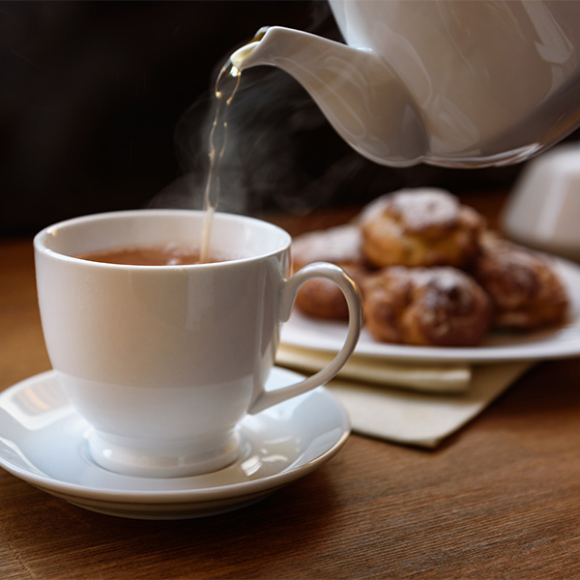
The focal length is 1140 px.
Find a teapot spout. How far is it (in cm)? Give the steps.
Location: (346, 92)
Edges: (261, 30), (425, 148)
Size in pixels = sqrt((425 - 261)**2 + (148 - 30)**2) = 202 px
Real size ~ 6.7 cm
Distance from the camera = focal length * real size / size in pixels = 1140 * 6.7 / 202 = 37.8 cm
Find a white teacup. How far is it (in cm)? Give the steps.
Location: (173, 334)
Edges: (48, 343), (359, 320)
Size in pixels = sqrt((359 - 48)**2 + (343 - 320)**2) = 312 px
Real size ~ 10.7 cm
Distance from the camera = focal length * real size / size in pixels = 1140 * 10.7 / 312 = 39.1 cm
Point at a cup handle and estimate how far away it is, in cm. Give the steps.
Location: (349, 339)
Edges: (291, 397), (339, 268)
Size in pixels = sqrt((339 - 291)**2 + (397 - 268)**2) = 138 px
Real size ~ 5.0 cm
Distance from the camera = focal length * real size / size in pixels = 1140 * 5.0 / 138 = 41.3 cm
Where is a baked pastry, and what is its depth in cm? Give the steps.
Location: (420, 229)
Edges: (361, 228), (482, 230)
Size in pixels = sqrt((482 - 361)**2 + (230 - 228)**2) = 121 px
Real size ~ 6.5 cm
Distance from the camera = focal length * real size / size in pixels = 1140 * 6.5 / 121 = 61.2 cm
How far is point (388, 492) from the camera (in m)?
0.407
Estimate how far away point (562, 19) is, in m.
0.354
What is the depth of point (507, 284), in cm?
58.3
